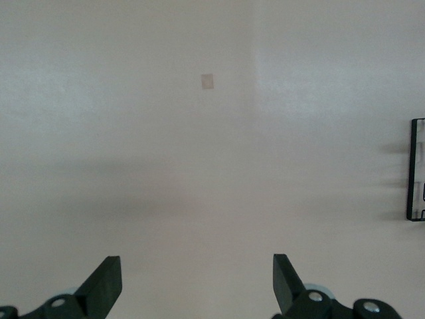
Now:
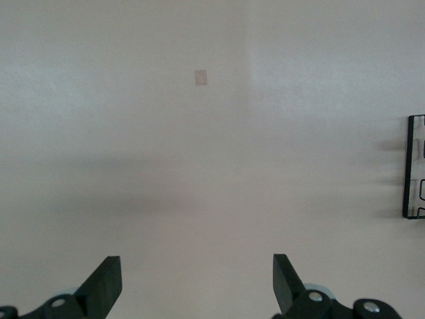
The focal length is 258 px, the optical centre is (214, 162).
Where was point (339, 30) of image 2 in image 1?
[343, 35]
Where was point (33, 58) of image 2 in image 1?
[43, 62]
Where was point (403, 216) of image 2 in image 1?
[407, 218]
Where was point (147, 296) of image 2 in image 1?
[153, 297]
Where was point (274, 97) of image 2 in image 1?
[279, 100]
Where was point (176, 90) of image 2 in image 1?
[183, 94]
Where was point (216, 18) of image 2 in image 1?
[223, 23]
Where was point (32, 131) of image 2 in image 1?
[41, 134]
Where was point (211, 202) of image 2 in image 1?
[217, 204]
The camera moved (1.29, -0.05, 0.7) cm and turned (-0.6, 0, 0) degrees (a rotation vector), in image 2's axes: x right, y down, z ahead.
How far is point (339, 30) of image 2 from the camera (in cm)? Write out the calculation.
In image 1: (343, 35)
Lens distortion: small
With the camera's turn undone = (343, 35) rotated by (0.6, 0, 0) degrees = (344, 32)
Shift in x = 344 - 339 = 5 px, too small to triangulate
Estimated depth ≈ 50.5 cm
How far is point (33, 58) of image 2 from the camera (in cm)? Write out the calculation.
In image 1: (43, 62)
Lens distortion: small
With the camera's turn undone = (43, 62) rotated by (0.6, 0, 0) degrees = (42, 59)
Shift in x = 42 - 33 = 9 px, too small to triangulate
Estimated depth ≈ 50.3 cm
